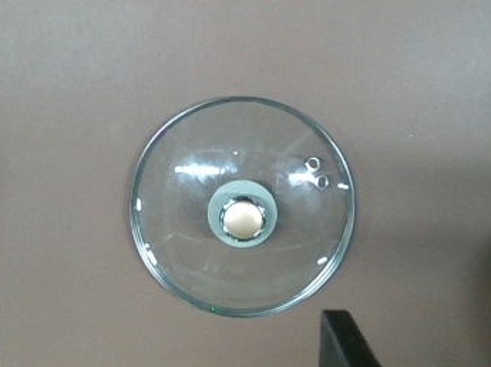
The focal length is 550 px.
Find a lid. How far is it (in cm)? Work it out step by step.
Pixel: (241, 204)
Endpoints: (131, 206), (353, 206)
Size in the image = 353 - 131 = 222 px
True size ~ 23.8 cm
Distance = focal length * true size / size in the image = 550 * 23.8 / 222 = 59.0 cm
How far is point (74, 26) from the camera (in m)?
0.59
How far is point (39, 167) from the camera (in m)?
0.60
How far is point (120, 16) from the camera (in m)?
0.59
